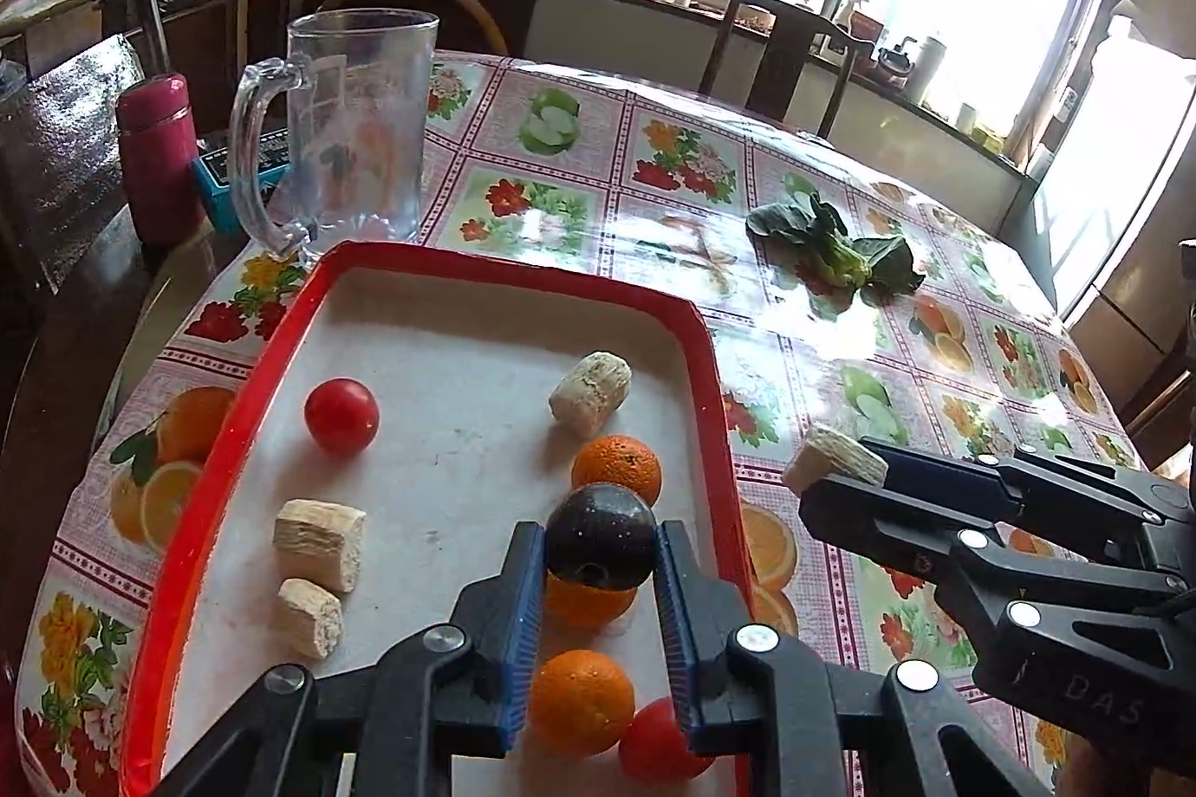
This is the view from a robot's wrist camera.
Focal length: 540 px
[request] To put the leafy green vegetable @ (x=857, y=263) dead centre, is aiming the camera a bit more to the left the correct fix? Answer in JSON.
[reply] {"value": "no"}
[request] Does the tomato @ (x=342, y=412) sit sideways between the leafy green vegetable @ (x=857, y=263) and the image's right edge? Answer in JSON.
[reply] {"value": "no"}
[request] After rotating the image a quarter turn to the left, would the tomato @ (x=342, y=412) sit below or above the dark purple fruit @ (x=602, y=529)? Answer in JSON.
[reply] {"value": "below"}
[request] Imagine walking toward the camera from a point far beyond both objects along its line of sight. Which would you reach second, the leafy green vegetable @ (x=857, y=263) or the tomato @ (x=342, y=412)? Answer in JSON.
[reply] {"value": "the tomato"}
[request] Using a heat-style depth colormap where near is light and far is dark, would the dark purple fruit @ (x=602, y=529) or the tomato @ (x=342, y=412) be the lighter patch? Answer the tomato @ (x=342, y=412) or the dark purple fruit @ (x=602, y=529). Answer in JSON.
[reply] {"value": "the dark purple fruit"}
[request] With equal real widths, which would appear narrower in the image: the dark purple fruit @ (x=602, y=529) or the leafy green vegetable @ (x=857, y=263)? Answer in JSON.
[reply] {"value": "the leafy green vegetable"}
